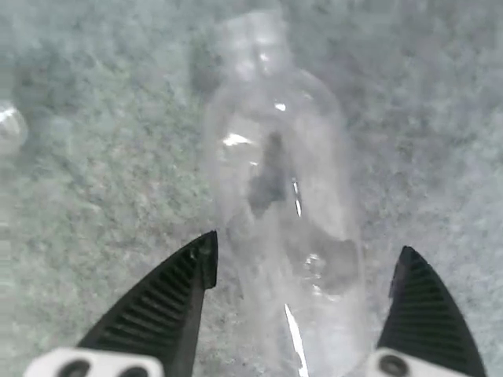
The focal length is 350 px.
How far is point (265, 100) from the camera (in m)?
0.12
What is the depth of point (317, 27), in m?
0.11
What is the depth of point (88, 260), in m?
0.15
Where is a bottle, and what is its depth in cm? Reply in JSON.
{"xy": [277, 139], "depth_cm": 12.6}
